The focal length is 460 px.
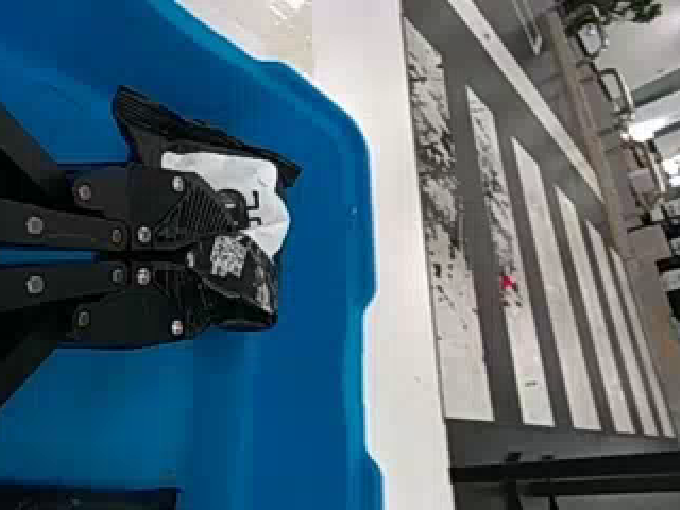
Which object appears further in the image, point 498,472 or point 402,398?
point 498,472

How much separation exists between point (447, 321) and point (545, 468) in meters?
0.81

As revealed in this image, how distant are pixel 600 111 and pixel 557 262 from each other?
424.7cm

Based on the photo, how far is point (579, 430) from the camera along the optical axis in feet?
8.86

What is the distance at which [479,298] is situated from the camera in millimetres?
2265

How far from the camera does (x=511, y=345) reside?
2.37 metres

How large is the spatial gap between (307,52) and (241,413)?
0.32m

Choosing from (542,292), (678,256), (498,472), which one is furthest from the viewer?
(678,256)

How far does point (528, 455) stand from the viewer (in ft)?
6.99

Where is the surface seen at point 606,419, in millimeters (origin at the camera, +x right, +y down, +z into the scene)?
(1906, 1179, 3135)

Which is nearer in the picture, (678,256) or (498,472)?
(498,472)

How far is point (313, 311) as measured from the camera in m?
0.26

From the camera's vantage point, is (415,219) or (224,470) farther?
(415,219)

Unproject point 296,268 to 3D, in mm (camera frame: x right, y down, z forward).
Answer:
(-25, 8, 274)

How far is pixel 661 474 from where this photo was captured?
1041 mm

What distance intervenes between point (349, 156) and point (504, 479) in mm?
1354

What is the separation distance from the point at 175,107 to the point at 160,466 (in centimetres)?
18.6

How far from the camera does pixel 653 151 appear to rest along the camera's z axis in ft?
20.19

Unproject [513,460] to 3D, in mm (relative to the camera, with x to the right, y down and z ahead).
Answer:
(777, 920, 2004)

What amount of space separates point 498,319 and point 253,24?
2236mm

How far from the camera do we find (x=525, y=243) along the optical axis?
3048 millimetres

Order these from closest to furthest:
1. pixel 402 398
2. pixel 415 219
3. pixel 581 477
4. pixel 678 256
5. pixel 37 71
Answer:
pixel 37 71, pixel 402 398, pixel 415 219, pixel 581 477, pixel 678 256

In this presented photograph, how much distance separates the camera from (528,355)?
248.4 cm
